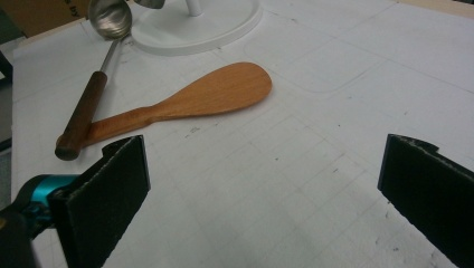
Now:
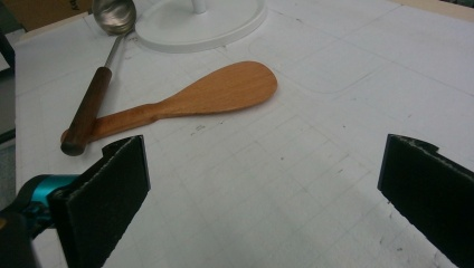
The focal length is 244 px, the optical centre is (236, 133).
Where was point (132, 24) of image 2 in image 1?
[128, 28]
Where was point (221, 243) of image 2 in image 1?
[215, 246]
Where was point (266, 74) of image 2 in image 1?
[261, 74]
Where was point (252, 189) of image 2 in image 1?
[246, 190]
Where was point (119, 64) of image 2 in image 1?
[114, 68]
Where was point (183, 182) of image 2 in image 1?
[178, 185]
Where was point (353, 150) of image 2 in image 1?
[349, 149]
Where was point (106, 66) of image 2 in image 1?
[102, 70]
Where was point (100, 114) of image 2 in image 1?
[95, 118]
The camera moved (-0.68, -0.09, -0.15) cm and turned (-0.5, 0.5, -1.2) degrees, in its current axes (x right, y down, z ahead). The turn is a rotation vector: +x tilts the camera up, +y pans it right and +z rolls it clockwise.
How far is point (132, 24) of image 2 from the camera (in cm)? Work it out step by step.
Same point in image 1: (128, 28)
Lens distortion: small
Without the rotation = (128, 28) rotated by (0.5, -0.5, 1.2) degrees = (127, 23)
Parallax in x = 127 - 132 = -5 px, too small to triangulate
Depth ≈ 38.8 cm
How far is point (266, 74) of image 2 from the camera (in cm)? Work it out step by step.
Same point in image 1: (261, 74)
Lens distortion: small
Without the rotation = (261, 74) rotated by (0.5, -0.5, 1.2) degrees = (260, 72)
Parallax in x = 260 - 266 = -6 px, too small to triangulate
Depth ≈ 25.9 cm
